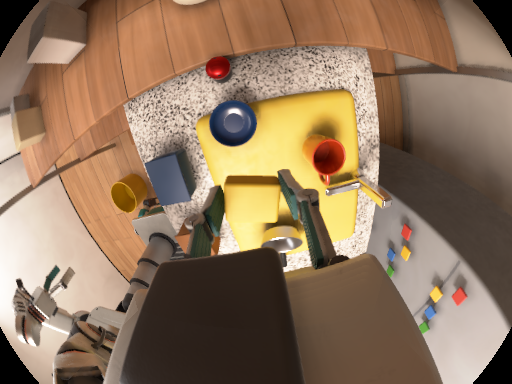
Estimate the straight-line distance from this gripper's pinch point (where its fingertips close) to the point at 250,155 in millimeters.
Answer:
250

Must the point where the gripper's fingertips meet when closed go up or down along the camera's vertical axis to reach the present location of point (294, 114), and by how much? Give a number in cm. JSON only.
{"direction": "up", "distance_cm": 18.1}

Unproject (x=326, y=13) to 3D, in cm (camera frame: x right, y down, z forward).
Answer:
(17.0, -42.9, 23.4)

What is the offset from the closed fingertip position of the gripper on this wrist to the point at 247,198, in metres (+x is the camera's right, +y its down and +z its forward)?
(-0.004, 0.003, -0.007)

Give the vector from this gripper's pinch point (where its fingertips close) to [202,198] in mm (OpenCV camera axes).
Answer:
(-149, 16, 312)

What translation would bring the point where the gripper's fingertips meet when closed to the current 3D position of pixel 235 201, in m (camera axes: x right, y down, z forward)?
(-0.015, 0.006, -0.006)

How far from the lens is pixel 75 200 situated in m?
1.39

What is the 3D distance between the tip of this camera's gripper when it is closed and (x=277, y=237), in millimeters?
281

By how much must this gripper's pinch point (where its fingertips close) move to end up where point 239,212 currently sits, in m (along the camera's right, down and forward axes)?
(-0.012, 0.017, -0.001)

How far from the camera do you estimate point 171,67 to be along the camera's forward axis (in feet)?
0.95

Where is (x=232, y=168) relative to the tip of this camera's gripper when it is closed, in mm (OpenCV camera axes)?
(-53, -60, 246)

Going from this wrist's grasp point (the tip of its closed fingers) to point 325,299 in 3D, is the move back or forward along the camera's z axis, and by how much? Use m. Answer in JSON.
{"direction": "back", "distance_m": 0.134}

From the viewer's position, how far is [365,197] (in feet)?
1.67

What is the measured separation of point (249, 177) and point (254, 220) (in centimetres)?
4.4

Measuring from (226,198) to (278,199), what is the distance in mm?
50

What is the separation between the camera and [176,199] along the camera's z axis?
0.40 metres

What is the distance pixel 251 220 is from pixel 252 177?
44mm

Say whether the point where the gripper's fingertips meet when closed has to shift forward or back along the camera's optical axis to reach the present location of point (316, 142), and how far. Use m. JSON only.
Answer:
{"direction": "forward", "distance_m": 0.158}

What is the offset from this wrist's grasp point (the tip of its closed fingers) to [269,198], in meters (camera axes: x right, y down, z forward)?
(0.017, 0.003, -0.006)

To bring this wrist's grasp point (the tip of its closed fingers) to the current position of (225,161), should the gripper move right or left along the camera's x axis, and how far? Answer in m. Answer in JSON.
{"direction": "left", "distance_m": 0.069}
